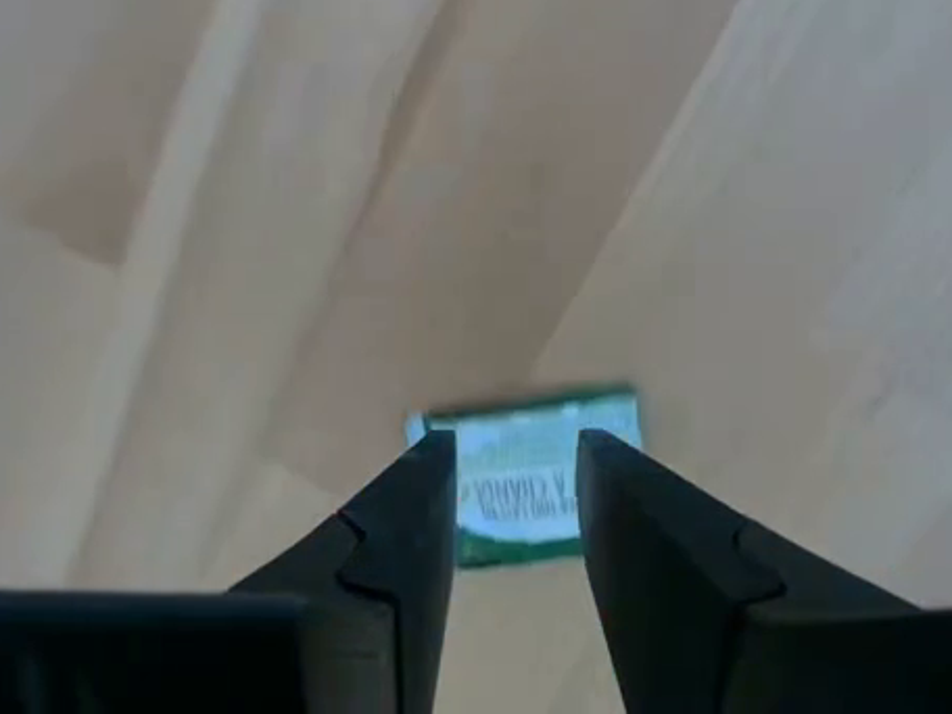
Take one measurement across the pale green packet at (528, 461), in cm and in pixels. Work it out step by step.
Physical size ≈ 3.6 cm
Edges: (520, 404), (544, 559)
Size in the image = sqrt((544 - 520)^2 + (559 - 404)^2) = 157 px
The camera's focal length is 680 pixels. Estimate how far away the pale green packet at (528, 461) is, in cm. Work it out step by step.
Depth = focal length * physical size / size in the image = 680 * 3.6 / 157 = 15.6 cm
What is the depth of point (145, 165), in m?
0.14
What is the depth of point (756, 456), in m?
0.15
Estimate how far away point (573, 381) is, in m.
0.15
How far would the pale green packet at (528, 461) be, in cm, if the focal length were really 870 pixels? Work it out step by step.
Depth = focal length * physical size / size in the image = 870 * 3.6 / 157 = 19.9 cm
